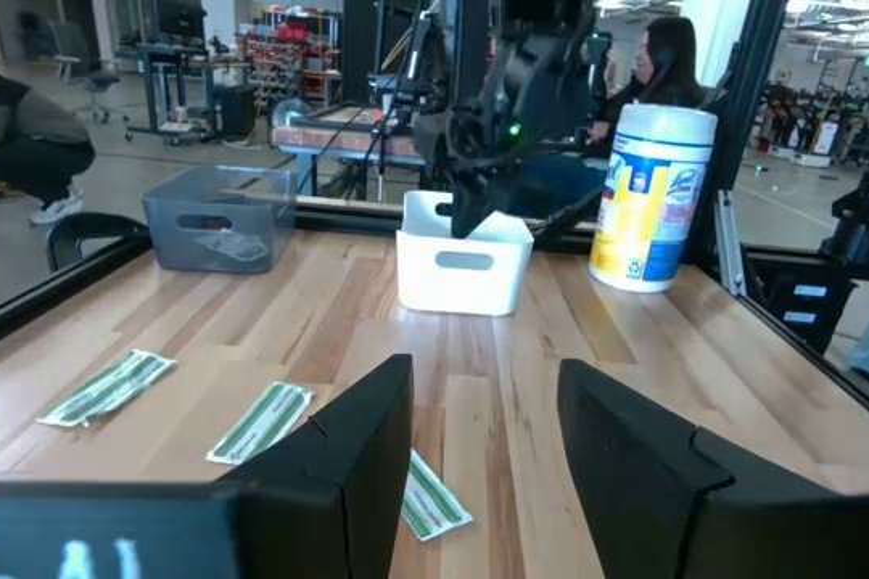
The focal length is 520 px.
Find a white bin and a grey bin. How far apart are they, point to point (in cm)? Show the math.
White bin: at (462, 274), depth ≈ 52.2 cm
Grey bin: at (222, 208), depth ≈ 53.9 cm
Difference in the image plane ≈ 25.8 cm
Depth difference = 53.9 − 52.2 = 1.7 cm
Total distance = √(difference in the image plane² + depth difference²) = √(25.8² + 1.7²) = 25.9 cm
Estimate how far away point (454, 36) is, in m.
0.645
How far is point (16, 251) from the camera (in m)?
2.560
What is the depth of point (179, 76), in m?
4.477
